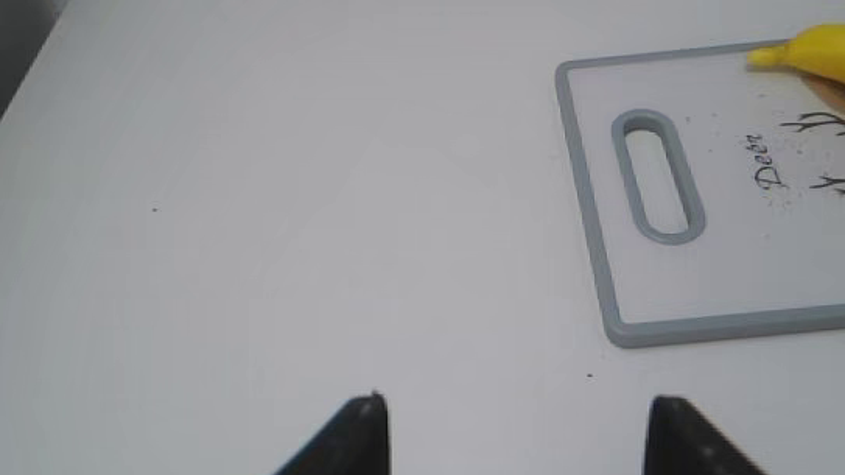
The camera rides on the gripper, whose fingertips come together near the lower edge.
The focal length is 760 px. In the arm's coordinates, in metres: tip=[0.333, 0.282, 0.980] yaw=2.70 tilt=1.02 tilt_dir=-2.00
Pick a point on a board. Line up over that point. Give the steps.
Board: pixel (747, 323)
Going straight down, the gripper lands: below the image
Gap right in the image ~ 0.114 m
Gap up in the image ~ 0.161 m
Image right, in the arm's axes = (cos(yaw), sin(yaw)) = (cos(2.70), sin(2.70)) = (-0.904, 0.427)
Image up, in the arm's axes = (-sin(yaw), cos(yaw)) = (-0.427, -0.904)
Move = gap right * image right + gap up * image up = 0.114 * (-0.904, 0.427) + 0.161 * (-0.427, -0.904) = (-0.172, -0.097) m
New position = tip + move = (0.333, 0.282) + (-0.172, -0.097) = (0.161, 0.185) m
Length of the move = sqrt((-0.172)**2 + (-0.097)**2) = 0.197 m
Lined up already (within 0.02 m)? 0.197 >= 0.02, so no
